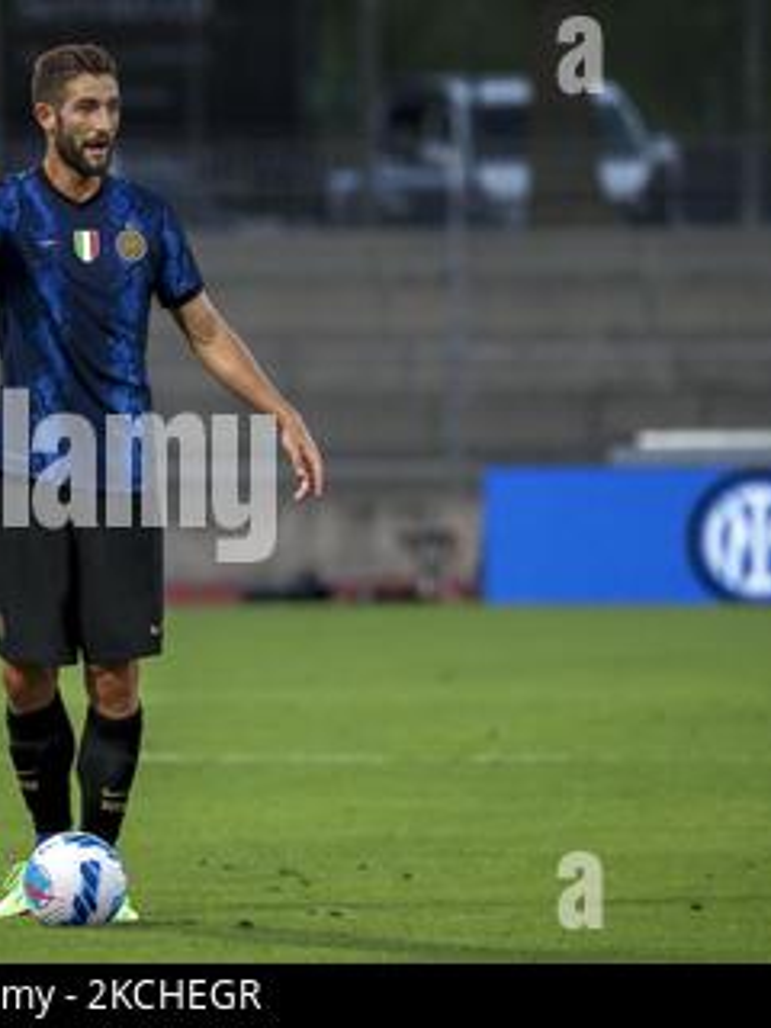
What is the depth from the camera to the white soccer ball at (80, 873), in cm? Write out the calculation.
Edges: (20, 879), (127, 879)
Real size parallel to the image plane ≈ 29.5 cm
Size in pixels = 127 - 20 = 107 px
Focal length ≈ 4150 px
Depth = focal length * real size / size in pixels = 4150 * 29.5 / 107 = 1144.2 cm
